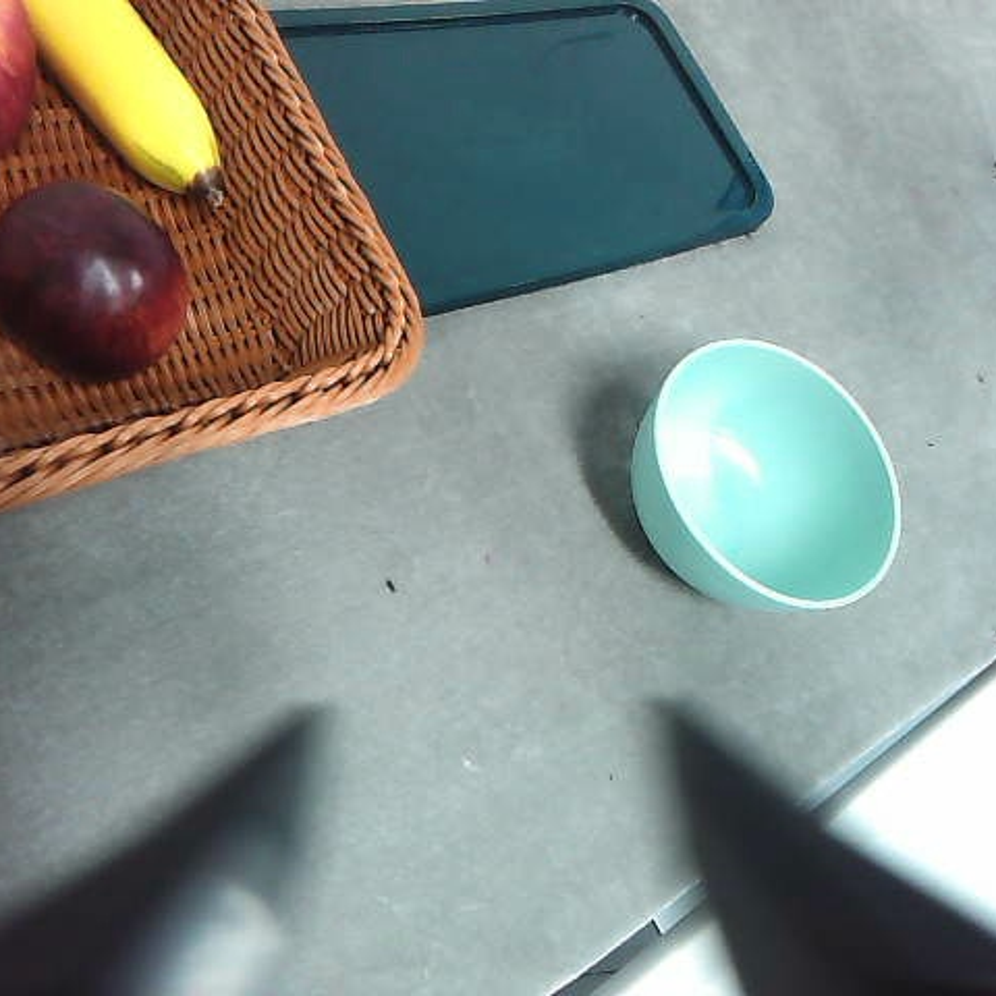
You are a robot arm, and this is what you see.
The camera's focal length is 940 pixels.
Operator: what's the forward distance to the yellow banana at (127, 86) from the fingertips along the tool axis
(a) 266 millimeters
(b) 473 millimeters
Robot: a
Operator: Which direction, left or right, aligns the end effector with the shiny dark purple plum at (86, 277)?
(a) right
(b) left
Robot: b
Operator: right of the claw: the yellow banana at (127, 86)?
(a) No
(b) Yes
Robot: a
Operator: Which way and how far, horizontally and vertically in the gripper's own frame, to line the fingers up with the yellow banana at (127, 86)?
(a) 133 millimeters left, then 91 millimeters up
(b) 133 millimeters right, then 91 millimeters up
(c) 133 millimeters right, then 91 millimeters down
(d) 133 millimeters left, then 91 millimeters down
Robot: a
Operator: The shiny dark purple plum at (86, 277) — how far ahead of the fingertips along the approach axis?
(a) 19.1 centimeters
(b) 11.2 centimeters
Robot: a
